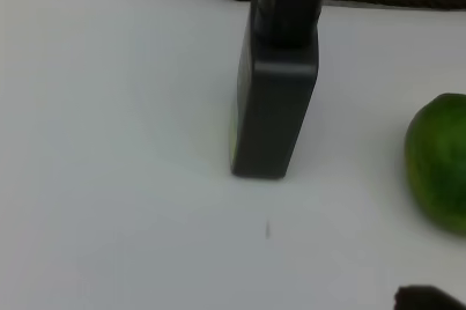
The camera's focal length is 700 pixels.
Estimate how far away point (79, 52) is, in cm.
49.0
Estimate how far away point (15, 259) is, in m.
0.398
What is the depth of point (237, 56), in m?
0.492
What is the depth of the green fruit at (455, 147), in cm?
40.3
